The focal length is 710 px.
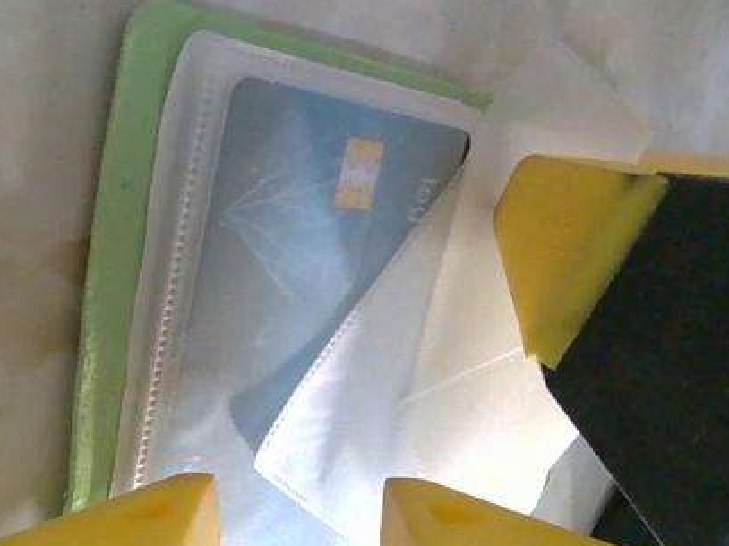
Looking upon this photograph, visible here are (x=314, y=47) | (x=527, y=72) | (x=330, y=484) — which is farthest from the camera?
(x=527, y=72)

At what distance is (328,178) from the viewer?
0.361ft

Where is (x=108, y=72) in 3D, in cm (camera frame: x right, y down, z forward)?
(-3.1, -2.4, 8.1)

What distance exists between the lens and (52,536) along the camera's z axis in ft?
0.23

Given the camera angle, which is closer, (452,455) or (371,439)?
(371,439)

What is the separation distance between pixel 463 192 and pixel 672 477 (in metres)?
0.06

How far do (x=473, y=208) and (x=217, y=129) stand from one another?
0.06 m

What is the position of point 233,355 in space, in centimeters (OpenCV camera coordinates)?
(-2.0, 1.3, 10.7)

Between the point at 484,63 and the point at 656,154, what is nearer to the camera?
the point at 484,63

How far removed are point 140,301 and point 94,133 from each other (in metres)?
0.02

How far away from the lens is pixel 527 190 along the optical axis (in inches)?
5.03

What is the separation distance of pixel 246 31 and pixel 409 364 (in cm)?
6.9

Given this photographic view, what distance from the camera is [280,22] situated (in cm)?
9.9

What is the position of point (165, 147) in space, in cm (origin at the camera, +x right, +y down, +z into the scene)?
(-2.6, -1.6, 9.0)

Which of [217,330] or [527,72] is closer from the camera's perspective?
[217,330]

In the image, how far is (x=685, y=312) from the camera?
99 mm

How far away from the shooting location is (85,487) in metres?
0.10

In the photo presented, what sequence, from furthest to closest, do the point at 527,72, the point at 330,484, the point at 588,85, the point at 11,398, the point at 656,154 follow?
the point at 656,154, the point at 588,85, the point at 527,72, the point at 330,484, the point at 11,398

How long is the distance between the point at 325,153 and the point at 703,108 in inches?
7.00

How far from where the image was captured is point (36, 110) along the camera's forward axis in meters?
0.08

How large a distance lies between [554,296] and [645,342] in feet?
0.05

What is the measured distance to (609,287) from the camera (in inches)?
4.17

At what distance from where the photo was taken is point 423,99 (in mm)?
124
